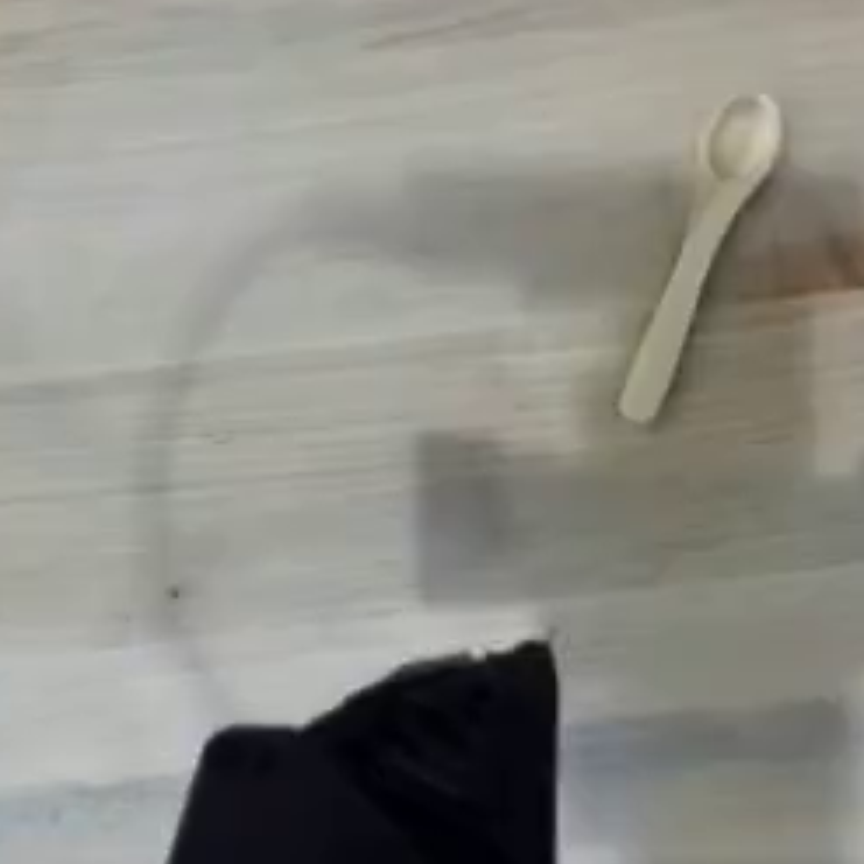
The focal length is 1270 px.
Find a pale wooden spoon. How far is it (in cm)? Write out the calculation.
Location: (736, 152)
Endpoints: (619, 404), (763, 97)
Size in pixels = √((763 - 619)² + (404 - 97)²) = 339 px
Physical size ≈ 10.7 cm
Distance from the camera = focal length × physical size / size in pixels = 1270 × 10.7 / 339 = 40.1 cm
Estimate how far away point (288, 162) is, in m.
0.408
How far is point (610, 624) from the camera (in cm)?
43.7
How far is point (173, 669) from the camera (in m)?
0.439
